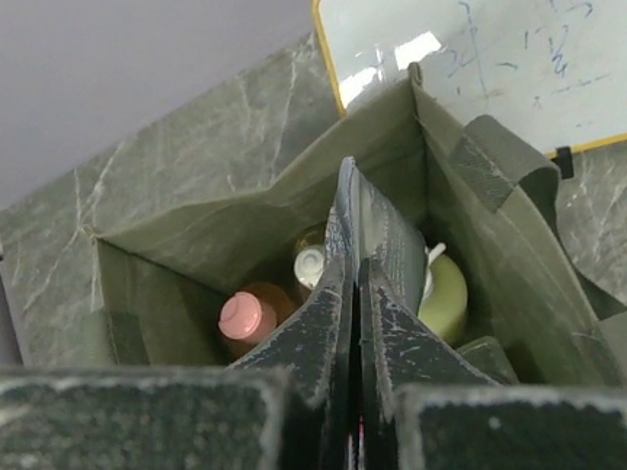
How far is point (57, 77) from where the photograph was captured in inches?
23.30

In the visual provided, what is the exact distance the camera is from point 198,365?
0.381m

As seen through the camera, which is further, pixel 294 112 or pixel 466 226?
pixel 294 112

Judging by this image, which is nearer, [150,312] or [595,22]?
[150,312]

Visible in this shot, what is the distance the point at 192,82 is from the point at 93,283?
0.255 m

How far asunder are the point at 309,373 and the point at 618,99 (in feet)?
1.789

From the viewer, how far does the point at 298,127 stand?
0.649 meters

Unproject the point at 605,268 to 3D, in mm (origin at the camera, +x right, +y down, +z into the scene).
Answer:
(277, 32, 520)

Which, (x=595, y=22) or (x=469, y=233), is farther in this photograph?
(x=595, y=22)

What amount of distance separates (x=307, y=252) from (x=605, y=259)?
30.8cm

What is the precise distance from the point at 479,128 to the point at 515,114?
0.286m

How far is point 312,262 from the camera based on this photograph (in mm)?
397

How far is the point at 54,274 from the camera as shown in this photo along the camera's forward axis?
677mm

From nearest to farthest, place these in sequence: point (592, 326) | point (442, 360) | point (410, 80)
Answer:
point (442, 360), point (592, 326), point (410, 80)

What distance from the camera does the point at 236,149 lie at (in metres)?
0.662

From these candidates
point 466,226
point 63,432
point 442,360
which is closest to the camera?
point 63,432

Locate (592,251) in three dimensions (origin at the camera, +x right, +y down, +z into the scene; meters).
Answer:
(0.268, 0.016, 0.527)

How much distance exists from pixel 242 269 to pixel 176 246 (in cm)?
10.2

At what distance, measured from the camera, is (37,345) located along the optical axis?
0.657m

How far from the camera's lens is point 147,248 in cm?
33.3

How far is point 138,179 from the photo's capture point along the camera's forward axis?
2.247 ft

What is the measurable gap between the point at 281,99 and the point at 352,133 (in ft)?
1.240

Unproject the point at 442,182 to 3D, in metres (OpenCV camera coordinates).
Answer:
(0.086, -0.035, 0.371)
